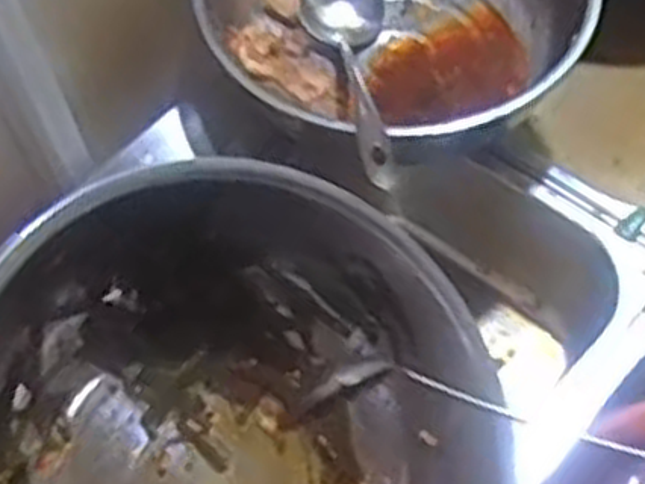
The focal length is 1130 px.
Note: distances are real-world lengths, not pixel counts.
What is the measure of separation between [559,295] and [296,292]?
25.9cm

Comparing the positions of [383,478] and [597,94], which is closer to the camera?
[383,478]

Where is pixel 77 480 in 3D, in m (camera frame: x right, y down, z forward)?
(-0.109, 0.107, 0.512)

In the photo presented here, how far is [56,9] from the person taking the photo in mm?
742

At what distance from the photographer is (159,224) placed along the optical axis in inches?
21.68

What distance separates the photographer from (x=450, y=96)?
0.78m

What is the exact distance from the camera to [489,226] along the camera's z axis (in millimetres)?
794

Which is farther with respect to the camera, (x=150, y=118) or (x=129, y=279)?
(x=150, y=118)

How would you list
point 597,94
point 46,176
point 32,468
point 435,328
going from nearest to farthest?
point 32,468 → point 435,328 → point 46,176 → point 597,94

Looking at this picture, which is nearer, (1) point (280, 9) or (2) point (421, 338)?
(2) point (421, 338)

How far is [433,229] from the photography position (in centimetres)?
81.6

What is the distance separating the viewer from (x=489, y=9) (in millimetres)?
811

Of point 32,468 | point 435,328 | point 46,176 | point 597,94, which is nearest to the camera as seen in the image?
point 32,468

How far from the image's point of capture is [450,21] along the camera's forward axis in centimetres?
80.6

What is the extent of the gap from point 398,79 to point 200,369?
1.029ft

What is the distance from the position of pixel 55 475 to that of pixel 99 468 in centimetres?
2.1

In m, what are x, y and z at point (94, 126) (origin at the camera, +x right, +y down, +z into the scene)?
(-0.158, -0.081, 0.799)

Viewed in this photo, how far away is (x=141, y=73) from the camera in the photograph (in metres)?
0.79

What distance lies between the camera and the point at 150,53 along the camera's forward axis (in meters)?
0.78

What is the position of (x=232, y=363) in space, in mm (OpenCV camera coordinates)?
(-44, 60, 561)

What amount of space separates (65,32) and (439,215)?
0.28 m

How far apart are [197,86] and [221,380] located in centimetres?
30.3

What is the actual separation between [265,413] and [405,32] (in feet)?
1.14
